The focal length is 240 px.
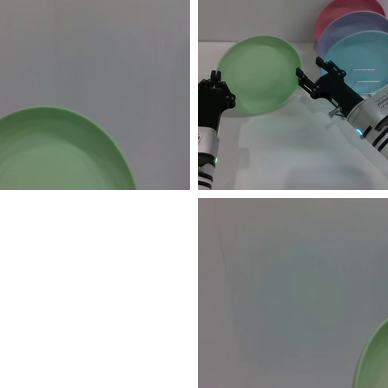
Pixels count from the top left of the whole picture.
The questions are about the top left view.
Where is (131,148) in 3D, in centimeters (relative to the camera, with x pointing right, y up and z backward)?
(5.9, -8.6, -39.1)

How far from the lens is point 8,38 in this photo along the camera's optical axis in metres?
0.461

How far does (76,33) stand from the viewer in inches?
17.11

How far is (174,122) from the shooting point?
1.222 feet

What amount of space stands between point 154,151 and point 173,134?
0.039 m

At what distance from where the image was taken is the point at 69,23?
0.442 metres

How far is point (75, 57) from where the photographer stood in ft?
1.414

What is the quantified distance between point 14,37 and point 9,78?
0.252 feet

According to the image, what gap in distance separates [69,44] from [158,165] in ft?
0.842

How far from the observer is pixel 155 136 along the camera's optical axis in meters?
0.381

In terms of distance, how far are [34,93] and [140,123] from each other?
0.665 feet

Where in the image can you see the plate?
(49, 154)

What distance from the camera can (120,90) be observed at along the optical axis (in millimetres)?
397

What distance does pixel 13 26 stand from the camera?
45.7cm

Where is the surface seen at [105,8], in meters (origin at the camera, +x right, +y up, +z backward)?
(0.018, 0.149, -0.419)
